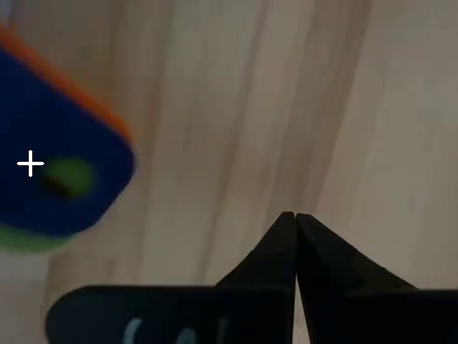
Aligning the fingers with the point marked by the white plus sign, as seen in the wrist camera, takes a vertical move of 19 millimeters up.
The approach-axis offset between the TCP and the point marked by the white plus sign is 17 millimeters.
